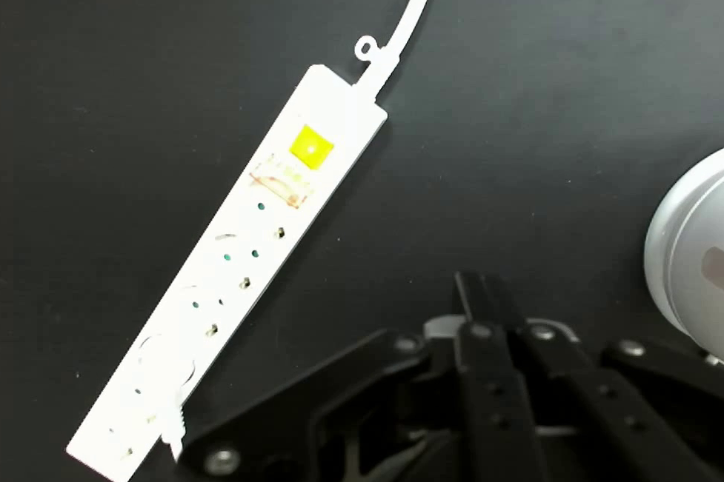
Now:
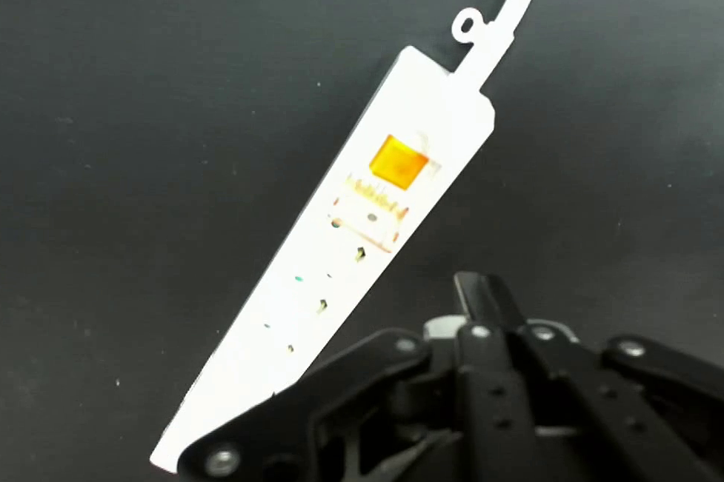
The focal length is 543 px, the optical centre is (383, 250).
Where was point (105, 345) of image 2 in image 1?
[72, 331]
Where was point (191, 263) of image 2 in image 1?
[167, 245]
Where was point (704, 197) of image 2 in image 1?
[596, 191]
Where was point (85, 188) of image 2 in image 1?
[83, 171]
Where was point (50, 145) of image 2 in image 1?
[60, 131]
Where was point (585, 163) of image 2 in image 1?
[502, 160]
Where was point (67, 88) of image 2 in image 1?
[85, 82]
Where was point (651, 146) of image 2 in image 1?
[551, 147]
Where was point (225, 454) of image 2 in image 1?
on the gripper
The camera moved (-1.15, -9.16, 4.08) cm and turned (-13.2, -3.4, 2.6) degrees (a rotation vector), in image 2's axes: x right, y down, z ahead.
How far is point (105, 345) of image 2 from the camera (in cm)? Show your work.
In image 1: (72, 331)
Lens distortion: small
Corrected for the turn = (72, 331) rotated by (13.2, 3.4, -2.6) degrees = (117, 217)
Parallax in y = 217 - 345 = -128 px
Pixels from centre = 217 - 250 = -33 px
Depth = (focal length × move down - pixels from centre × move ahead) / parallax = (543 × (-9.16) - (-33) × 4.08) / (-128) = (-4973.88 - (-134.64)) / (-128) = -4839.24 / (-128) = 37.8 cm
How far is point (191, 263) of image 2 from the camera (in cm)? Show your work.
In image 1: (167, 245)
Lens distortion: small
Corrected for the turn = (167, 245) rotated by (13.2, 3.4, -2.6) degrees = (196, 128)
Parallax in y = 128 - 263 = -135 px
Pixels from centre = 128 - 250 = -122 px
Depth = (focal length × move down - pixels from centre × move ahead) / parallax = (543 × (-9.16) - (-122) × 4.08) / (-135) = (-4973.88 - (-497.76)) / (-135) = -4476.12 / (-135) = 33.2 cm
